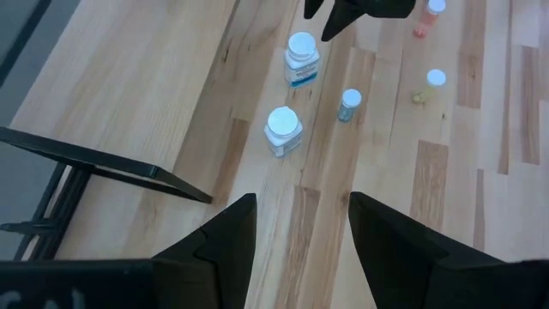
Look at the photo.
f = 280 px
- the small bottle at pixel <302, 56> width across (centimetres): 5
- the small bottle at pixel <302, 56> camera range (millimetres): 397
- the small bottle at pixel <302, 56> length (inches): 3
